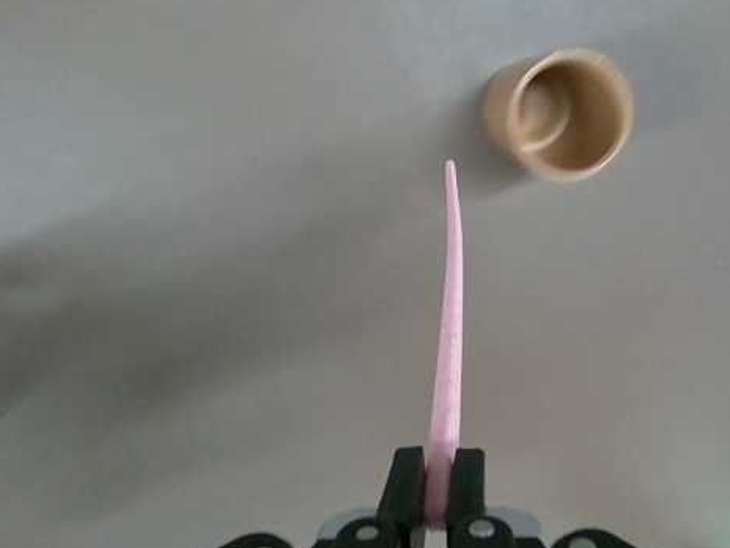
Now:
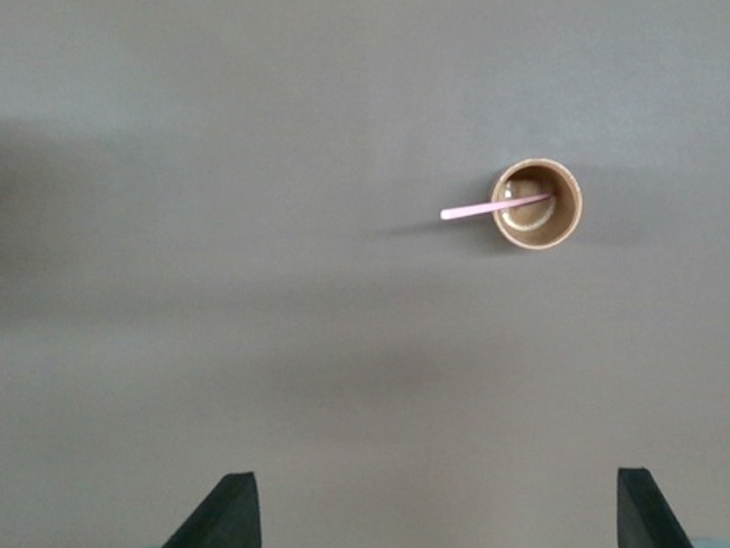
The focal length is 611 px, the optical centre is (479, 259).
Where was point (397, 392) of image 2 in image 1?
[535, 378]
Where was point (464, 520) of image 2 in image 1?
[644, 482]
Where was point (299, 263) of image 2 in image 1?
[376, 271]
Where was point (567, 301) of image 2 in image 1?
[706, 213]
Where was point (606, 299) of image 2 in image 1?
out of view
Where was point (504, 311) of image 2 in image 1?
[635, 247]
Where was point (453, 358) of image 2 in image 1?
[590, 319]
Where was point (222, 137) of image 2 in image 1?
[225, 147]
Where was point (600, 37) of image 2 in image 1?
out of view
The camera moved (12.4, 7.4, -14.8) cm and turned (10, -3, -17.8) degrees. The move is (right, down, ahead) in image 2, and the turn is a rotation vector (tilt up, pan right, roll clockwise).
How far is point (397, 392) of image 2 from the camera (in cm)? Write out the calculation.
Match in image 1: (535, 378)
Lens distortion: small
Corrected for the turn = (535, 378) rotated by (-10, 3, 17.8) degrees = (512, 510)
Disparity in y = 510 - 392 = 118 px
Pixels from centre = 510 - 259 = 251 px
Depth = (focal length * move down - pixels from centre * move ahead) / disparity = (611 * 7.4 - 251 * (-14.8)) / 118 = (4521.4 - (-3714.8)) / 118 = 8236.2 / 118 = 69.8 cm
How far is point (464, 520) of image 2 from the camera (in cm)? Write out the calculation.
Match in image 1: (644, 482)
Lens distortion: small
Corrected for the turn = (644, 482) rotated by (-10, 3, 17.8) degrees = (593, 666)
Disparity in y = 666 - 520 = 146 px
Pixels from centre = 666 - 259 = 407 px
Depth = (focal length * move down - pixels from centre * move ahead) / disparity = (611 * 7.4 - 407 * (-14.8)) / 146 = (4521.4 - (-6023.6)) / 146 = 10545 / 146 = 72.2 cm
